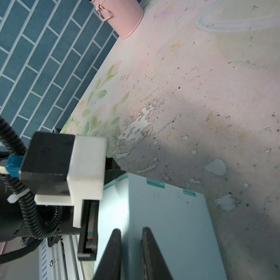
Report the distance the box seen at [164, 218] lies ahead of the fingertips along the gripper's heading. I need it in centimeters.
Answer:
approx. 1.8 centimeters
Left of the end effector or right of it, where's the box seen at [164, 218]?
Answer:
right
